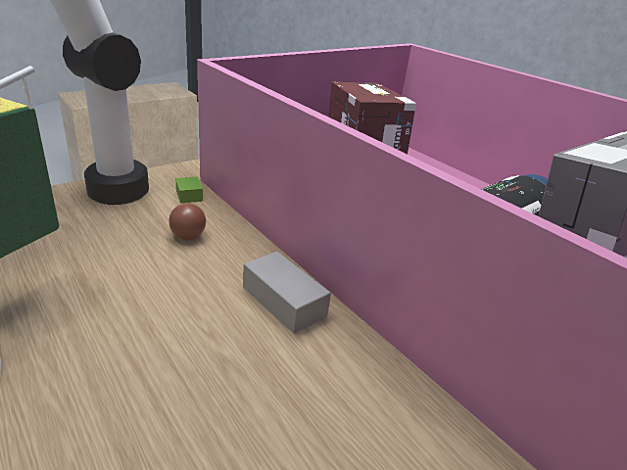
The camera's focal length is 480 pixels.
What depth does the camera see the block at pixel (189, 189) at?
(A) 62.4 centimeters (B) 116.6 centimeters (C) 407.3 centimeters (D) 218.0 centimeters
A
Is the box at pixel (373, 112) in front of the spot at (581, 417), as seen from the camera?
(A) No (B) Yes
A
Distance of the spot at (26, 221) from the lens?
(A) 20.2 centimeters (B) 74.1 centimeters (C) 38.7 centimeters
C
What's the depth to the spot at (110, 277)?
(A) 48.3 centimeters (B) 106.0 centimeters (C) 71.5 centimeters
A
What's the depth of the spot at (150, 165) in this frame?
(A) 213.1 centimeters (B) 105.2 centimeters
A
